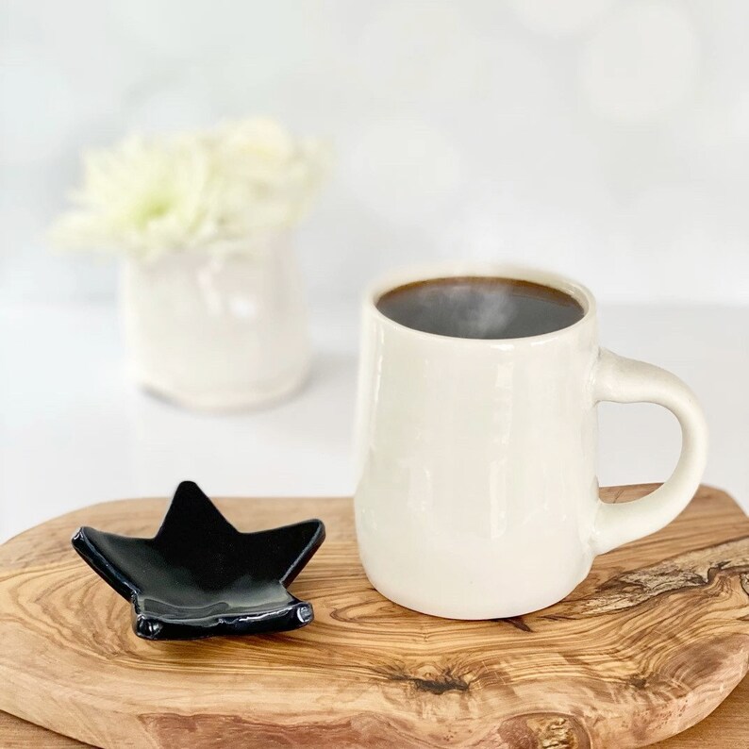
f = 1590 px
[request] How far is the white ceramic vase near (217, 325) located from the spot at (430, 71)? Tell me briefly.
[reply] ~9.2 inches
[request] Along the viewing direction, how far away is the white ceramic vase? Tell me briefly.
[reply] Close to 33.6 inches.
[request] Distance, the white ceramic mug near (499, 457) to the spot at (219, 29)? Tell me briefly.
[reply] About 20.4 inches, straight-line.
[request] Say whether the black star spoon rest near (206, 572) is located less than 52 inches from the camera that shot this.
[reply] yep
[request] If you stretched a string from the black coffee near (481, 307) straight to the black star spoon rest near (206, 572), how long would it be? Answer in a sentence.
[reply] That's roughly 5.4 inches.
[request] What depth would a depth sensor at the camera report for the black coffee? Tell me briefly.
[reply] 22.5 inches, roughly.
[request] is the mug rim further away than 40 inches from cam
[reply] nope
